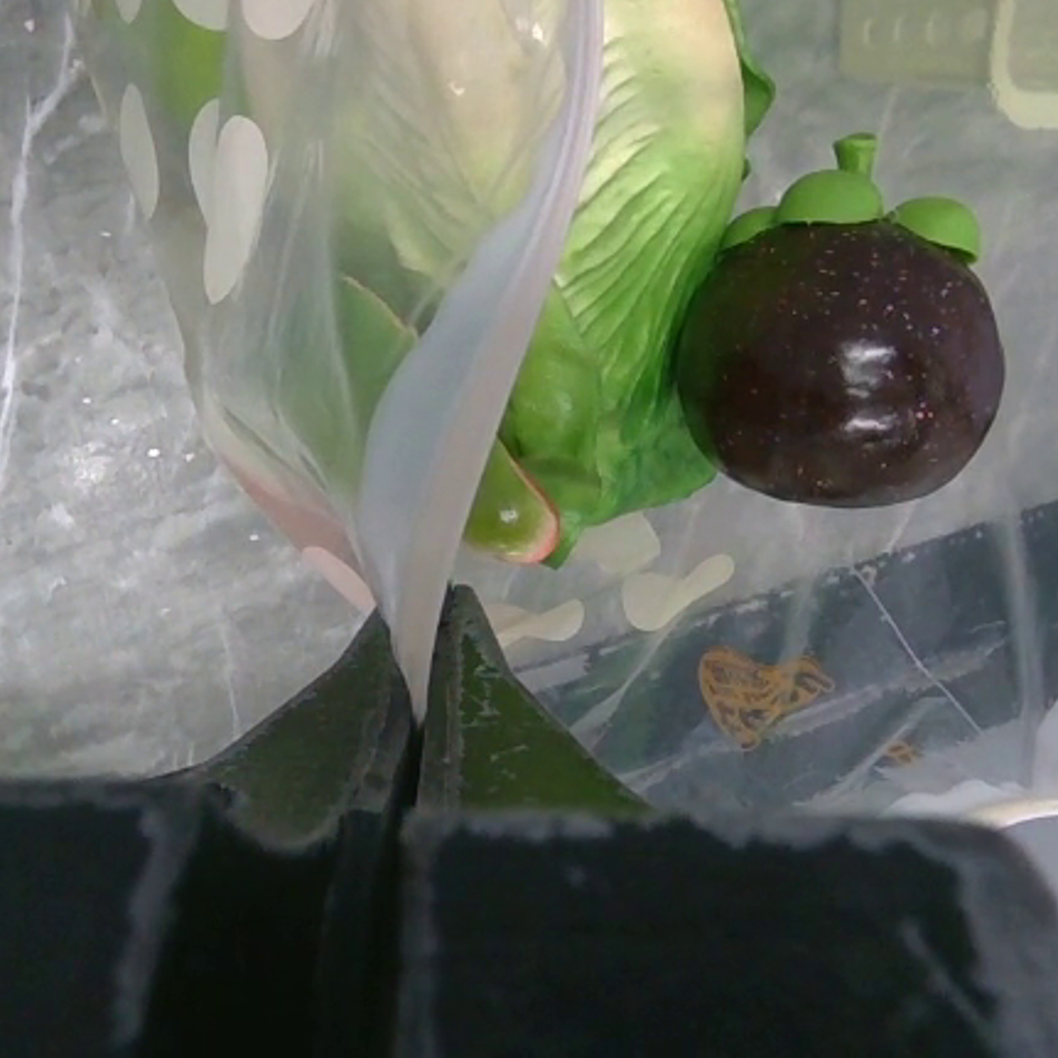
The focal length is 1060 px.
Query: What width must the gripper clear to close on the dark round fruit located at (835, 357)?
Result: Edge to edge, the dark round fruit located at (835, 357) spans 2.5 in.
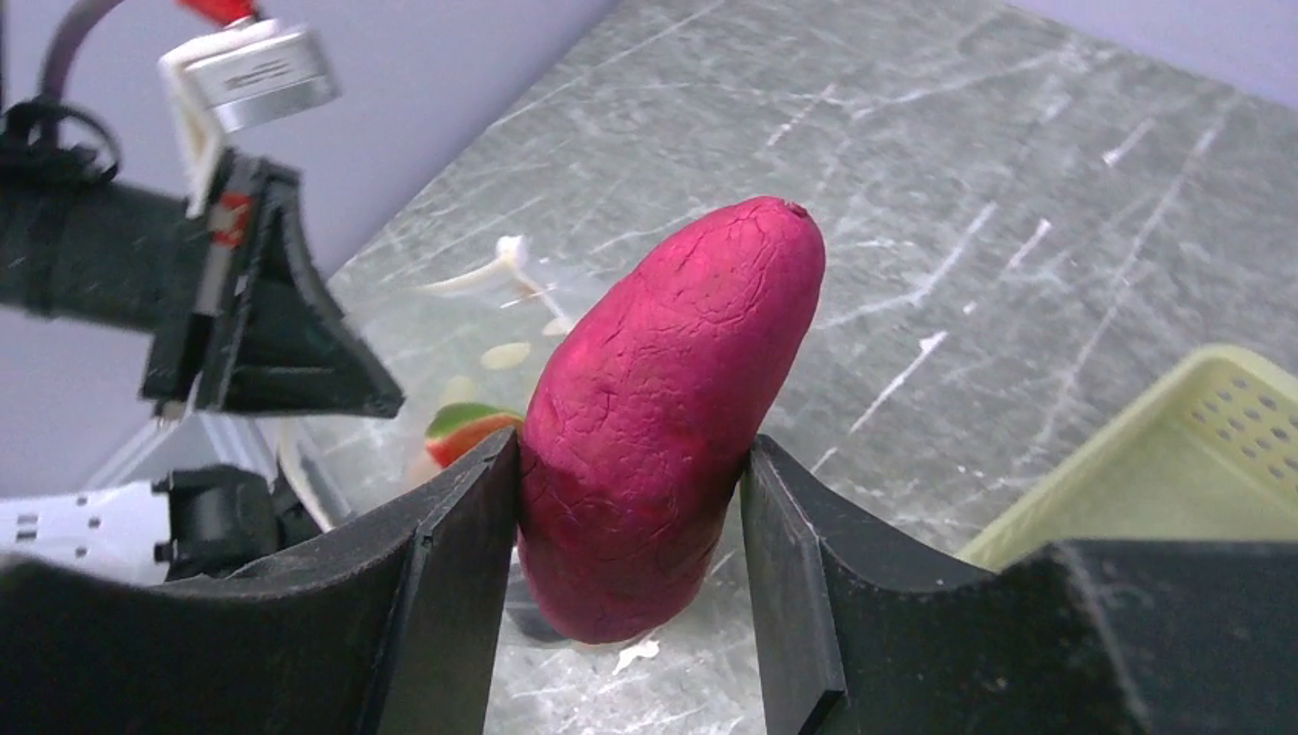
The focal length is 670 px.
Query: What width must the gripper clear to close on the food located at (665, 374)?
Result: Edge to edge, the food located at (665, 374) spans 1.7 in.
